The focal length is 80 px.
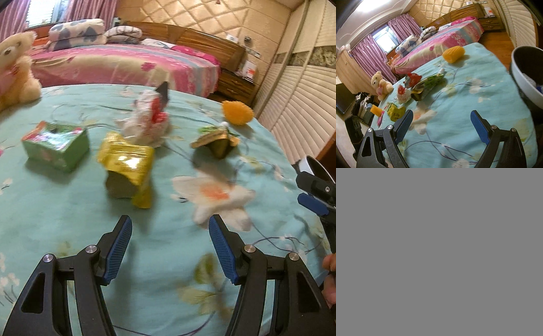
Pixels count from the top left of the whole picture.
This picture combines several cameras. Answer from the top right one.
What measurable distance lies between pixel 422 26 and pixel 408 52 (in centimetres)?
186.0

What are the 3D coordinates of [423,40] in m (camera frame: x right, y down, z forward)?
(-0.446, -1.198, 1.696)

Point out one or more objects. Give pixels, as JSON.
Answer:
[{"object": "white-rimmed black bin", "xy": [527, 72]}]

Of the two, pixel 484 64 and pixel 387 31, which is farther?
pixel 387 31

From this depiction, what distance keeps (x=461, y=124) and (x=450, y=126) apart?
0.073 feet

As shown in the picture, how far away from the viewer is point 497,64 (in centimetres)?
17.4

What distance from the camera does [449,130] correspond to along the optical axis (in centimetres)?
13.8

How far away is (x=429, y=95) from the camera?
241 millimetres

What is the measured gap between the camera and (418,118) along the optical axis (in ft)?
0.67

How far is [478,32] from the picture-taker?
3.679 ft

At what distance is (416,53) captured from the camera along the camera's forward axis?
3.000 ft

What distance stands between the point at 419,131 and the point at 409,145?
0.05 meters

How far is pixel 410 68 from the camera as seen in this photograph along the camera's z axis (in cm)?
113.8

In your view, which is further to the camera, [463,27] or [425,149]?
[463,27]

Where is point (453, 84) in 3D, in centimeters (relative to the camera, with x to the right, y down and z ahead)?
(3.4, -1.3, 21.6)

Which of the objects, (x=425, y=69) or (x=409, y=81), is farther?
(x=425, y=69)

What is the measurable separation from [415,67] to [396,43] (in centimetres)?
249.7

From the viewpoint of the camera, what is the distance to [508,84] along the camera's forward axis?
12.6cm
